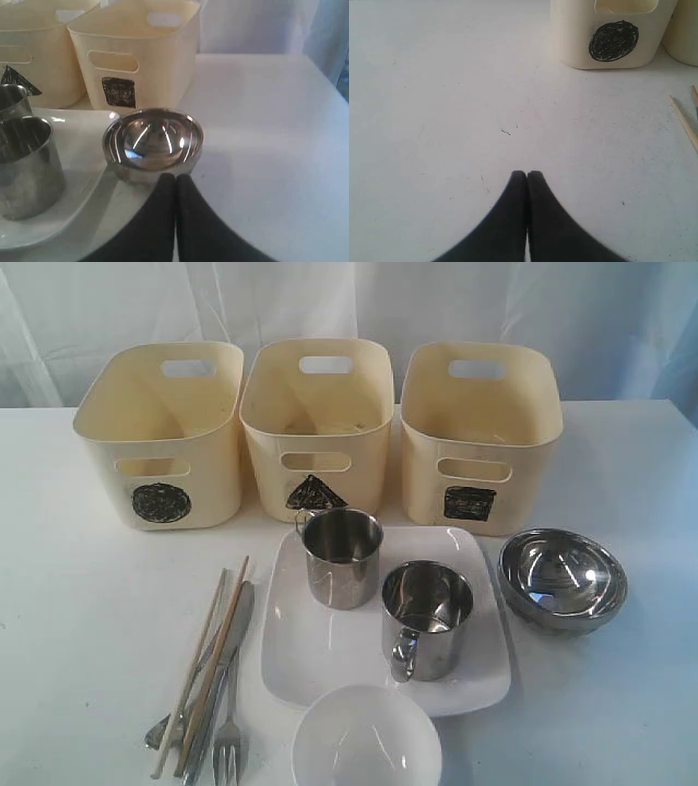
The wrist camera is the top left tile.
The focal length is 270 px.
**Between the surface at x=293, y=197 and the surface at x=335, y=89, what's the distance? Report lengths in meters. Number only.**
0.33

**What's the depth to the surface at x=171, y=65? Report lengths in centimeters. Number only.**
40

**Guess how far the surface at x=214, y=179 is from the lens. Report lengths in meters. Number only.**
0.33

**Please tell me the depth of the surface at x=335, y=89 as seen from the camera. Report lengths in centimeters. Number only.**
54

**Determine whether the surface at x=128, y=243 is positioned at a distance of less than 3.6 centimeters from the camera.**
nope

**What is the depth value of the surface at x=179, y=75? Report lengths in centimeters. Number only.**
46

